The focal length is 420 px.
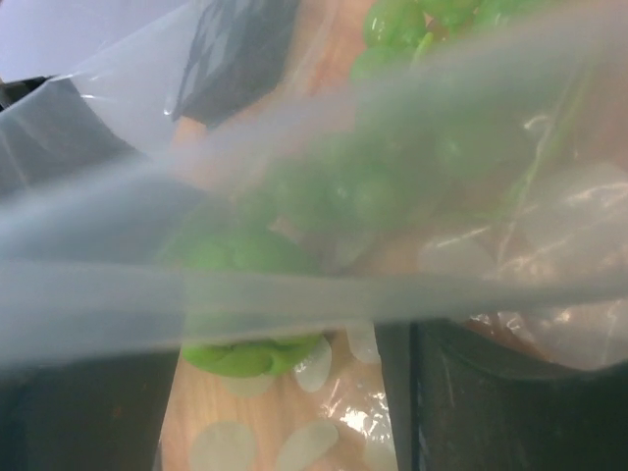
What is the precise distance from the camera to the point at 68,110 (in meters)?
0.22

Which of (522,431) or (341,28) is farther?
(341,28)

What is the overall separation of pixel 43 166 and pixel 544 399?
0.21 m

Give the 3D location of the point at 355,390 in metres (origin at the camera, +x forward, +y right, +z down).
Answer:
(0.168, 0.016, 0.061)

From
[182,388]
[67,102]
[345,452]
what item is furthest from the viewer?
[182,388]

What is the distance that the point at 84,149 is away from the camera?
8.33 inches

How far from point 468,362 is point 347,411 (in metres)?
0.11

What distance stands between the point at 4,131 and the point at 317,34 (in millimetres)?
196

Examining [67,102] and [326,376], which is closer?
[326,376]

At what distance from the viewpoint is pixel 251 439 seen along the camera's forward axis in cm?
21.9

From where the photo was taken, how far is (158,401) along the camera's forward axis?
0.12 m

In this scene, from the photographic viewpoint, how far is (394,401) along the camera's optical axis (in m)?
0.12

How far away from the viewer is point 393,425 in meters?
0.12

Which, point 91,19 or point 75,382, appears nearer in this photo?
point 75,382

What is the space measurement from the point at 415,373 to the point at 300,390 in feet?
0.37

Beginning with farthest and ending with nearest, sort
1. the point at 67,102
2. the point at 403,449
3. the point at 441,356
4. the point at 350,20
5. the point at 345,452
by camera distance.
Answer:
the point at 350,20 > the point at 67,102 > the point at 345,452 > the point at 403,449 > the point at 441,356

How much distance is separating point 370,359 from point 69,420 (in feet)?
0.38

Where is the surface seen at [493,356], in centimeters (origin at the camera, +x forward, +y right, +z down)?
(7.7, 3.2, 2.2)

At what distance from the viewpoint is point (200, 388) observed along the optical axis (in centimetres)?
28.4

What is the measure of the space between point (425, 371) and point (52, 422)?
2.75 inches

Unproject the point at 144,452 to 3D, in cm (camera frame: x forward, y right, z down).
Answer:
(10.8, -4.4, 5.7)

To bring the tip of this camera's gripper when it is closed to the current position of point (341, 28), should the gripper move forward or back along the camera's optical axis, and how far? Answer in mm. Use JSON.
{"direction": "forward", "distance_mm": 110}

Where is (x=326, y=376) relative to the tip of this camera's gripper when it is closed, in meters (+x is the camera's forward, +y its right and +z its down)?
(0.034, 0.018, 0.044)

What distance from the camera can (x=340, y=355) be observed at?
0.18 m

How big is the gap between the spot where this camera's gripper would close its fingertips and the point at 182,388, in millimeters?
205

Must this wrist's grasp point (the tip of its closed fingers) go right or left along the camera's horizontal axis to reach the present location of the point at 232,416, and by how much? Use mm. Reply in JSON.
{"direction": "left", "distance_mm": 35}

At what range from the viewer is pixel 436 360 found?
82 millimetres
